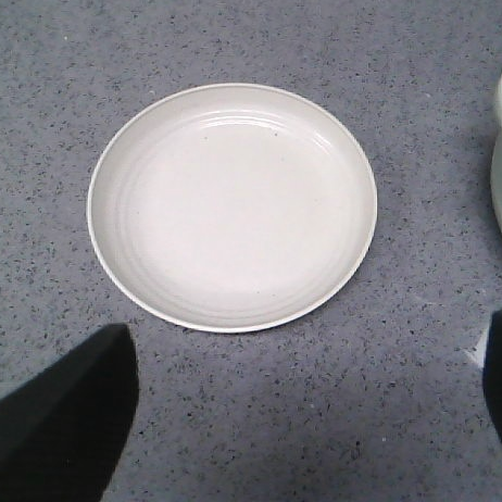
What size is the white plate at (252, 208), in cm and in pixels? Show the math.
Physical size ≈ 19.3 cm
Opposite edges: (88, 208), (376, 208)
Apparent size = 376 - 88 = 288 px
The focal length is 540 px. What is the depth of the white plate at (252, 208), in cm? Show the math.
Distance from the camera = focal length · physical size / apparent size = 540 · 19.3 / 288 = 36.2 cm
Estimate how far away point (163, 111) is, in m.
0.41
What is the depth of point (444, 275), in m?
0.39
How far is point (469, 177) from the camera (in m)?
0.43
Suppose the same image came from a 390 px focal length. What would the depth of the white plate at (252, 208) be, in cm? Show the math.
Distance from the camera = focal length · physical size / apparent size = 390 · 19.3 / 288 = 26.1 cm
